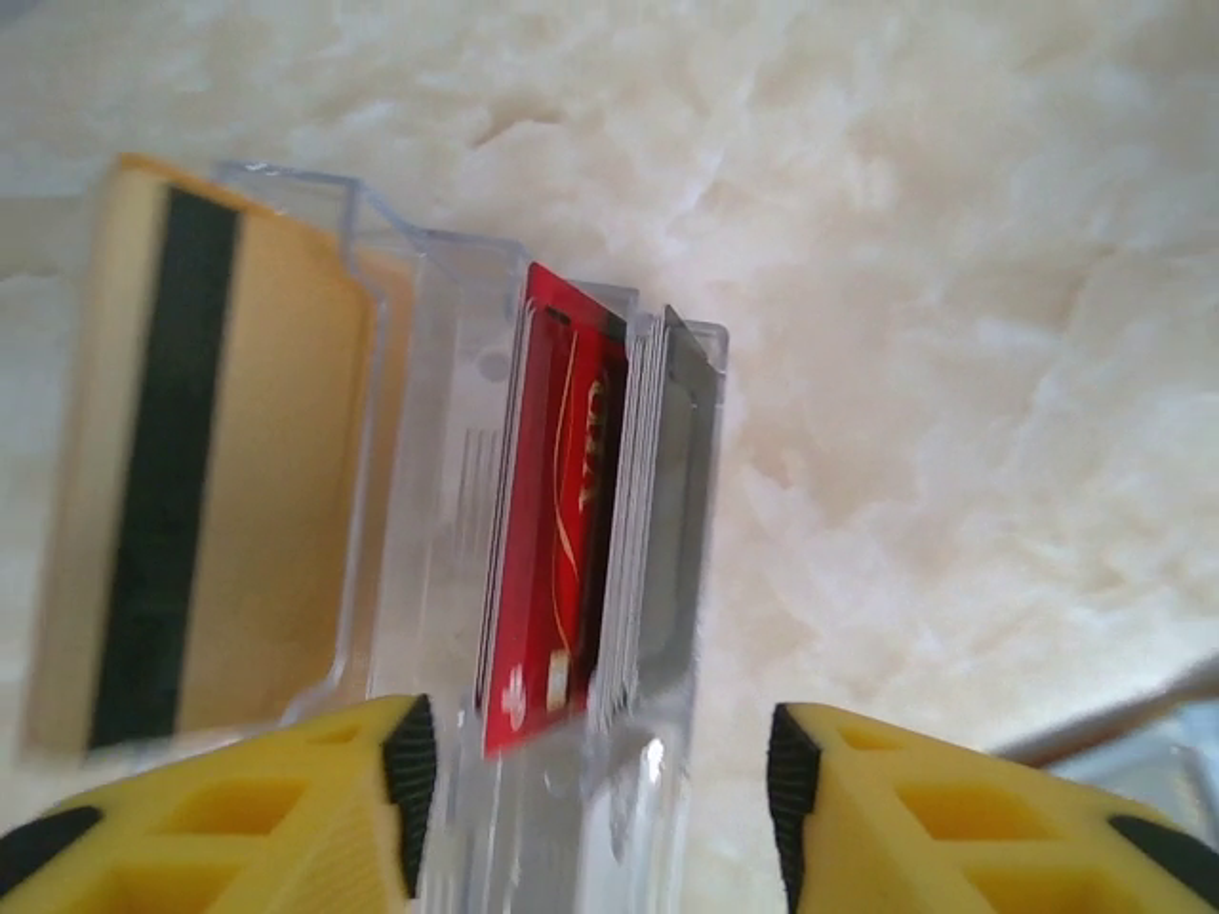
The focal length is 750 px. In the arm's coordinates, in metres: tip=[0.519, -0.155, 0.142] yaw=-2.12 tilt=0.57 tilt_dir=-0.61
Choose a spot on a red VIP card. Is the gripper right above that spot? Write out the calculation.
Red VIP card: pixel (543, 614)
Spot straight below the gripper: (591, 661)
Gap right in the picture ≈ -0.010 m
Gap up in the picture ≈ 0.010 m
Picture right, in the arm's axes = (cos(yaw), sin(yaw)) = (cos(-2.12), sin(-2.12)) = (-0.522, -0.853)
Picture up, in the arm's axes = (-sin(yaw), cos(yaw)) = (0.853, -0.522)
Move = gap right · picture right + gap up · picture up = -0.010 · (-0.522, -0.853) + 0.010 · (0.853, -0.522) = (0.014, 0.003) m
Goal = tip + move = (0.519, -0.155) + (0.014, 0.003) = (0.533, -0.152) m
Distance to move = √(0.014² + 0.003²) = 0.014 m
Lined up (within 0.02 m)? 0.014 < 0.02, so yes
